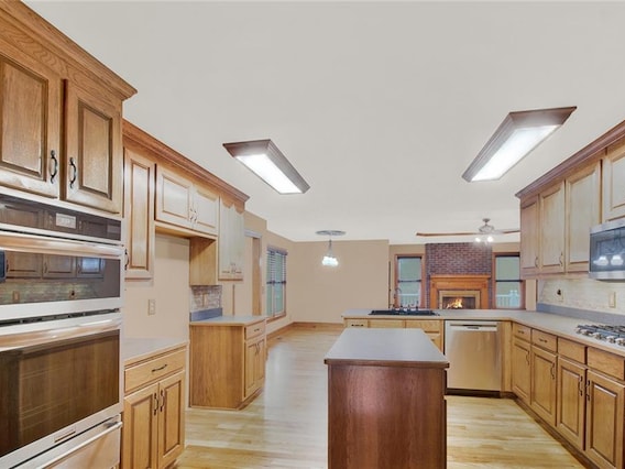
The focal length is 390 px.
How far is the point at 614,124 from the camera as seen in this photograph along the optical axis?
244 centimetres

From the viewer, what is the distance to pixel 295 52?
1.62m

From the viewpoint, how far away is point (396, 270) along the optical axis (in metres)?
10.5

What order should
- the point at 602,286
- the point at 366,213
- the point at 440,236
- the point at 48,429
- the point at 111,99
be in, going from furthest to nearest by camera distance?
1. the point at 440,236
2. the point at 366,213
3. the point at 602,286
4. the point at 111,99
5. the point at 48,429

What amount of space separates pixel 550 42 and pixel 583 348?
2151 mm

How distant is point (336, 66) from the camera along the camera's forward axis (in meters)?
1.73

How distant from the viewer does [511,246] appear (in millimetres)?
9770

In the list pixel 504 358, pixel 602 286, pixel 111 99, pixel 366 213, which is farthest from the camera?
pixel 366 213

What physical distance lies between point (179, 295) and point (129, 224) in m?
1.34

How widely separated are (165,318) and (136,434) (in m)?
1.30

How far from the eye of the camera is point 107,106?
1.89m

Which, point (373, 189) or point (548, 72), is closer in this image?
point (548, 72)

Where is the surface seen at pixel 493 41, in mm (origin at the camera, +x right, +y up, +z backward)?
(703, 751, -1522)

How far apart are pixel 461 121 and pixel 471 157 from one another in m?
0.77

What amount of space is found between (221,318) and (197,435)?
3.91 ft

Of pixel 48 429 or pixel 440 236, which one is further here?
pixel 440 236

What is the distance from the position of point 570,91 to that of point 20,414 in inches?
107

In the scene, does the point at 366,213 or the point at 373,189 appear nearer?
the point at 373,189

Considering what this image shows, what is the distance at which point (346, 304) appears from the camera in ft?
32.1

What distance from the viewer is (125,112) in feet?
7.54

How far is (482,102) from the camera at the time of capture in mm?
2069

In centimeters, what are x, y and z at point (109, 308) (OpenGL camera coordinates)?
(-94, -34, -182)

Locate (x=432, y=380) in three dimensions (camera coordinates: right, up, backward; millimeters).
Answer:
(668, -809, -2174)
